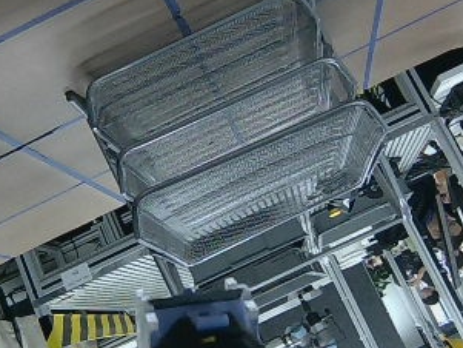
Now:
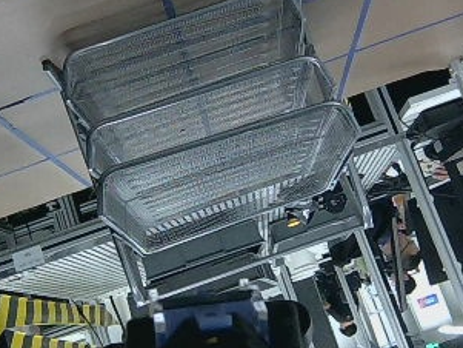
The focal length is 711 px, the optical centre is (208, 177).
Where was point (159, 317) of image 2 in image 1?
moved
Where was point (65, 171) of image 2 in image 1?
[101, 192]
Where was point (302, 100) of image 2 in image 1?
[327, 100]
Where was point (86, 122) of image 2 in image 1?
[115, 146]
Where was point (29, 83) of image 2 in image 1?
[56, 115]
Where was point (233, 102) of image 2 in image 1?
[257, 109]
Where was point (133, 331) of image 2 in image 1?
moved
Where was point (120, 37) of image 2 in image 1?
[138, 60]
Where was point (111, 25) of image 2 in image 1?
[128, 50]
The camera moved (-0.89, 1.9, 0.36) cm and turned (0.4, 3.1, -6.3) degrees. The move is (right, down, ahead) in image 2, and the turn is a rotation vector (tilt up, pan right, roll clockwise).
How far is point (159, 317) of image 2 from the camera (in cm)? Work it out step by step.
In image 1: it moved, so can't triangulate
Depth by eye ≈ 19.0 cm
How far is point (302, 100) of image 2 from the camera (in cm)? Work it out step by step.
In image 1: (327, 100)
Lens distortion: small
Without the rotation = (327, 100) rotated by (-0.4, -3.1, 6.3) degrees = (295, 117)
Shift in y = 117 - 100 = 17 px
Pixels from centre = 117 - 177 = -60 px
Depth = (focal length · move down - pixels from centre · move ahead) / shift = (711 · 1.9 - (-60) · 0.36) / 17 = (1350.9 - (-21.6)) / 17 = 1372.5 / 17 = 80.7 cm
